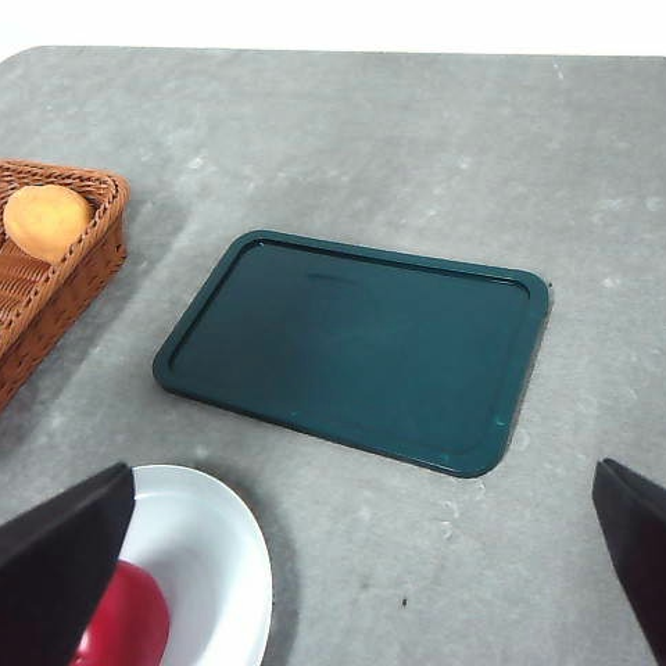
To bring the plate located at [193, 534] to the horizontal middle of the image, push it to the right.
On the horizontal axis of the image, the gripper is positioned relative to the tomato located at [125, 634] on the right.
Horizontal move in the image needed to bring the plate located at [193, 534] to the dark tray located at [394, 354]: right.
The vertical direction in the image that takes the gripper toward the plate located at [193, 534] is down.
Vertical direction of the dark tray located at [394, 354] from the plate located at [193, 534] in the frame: up
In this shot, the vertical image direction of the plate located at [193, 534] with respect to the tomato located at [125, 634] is up.
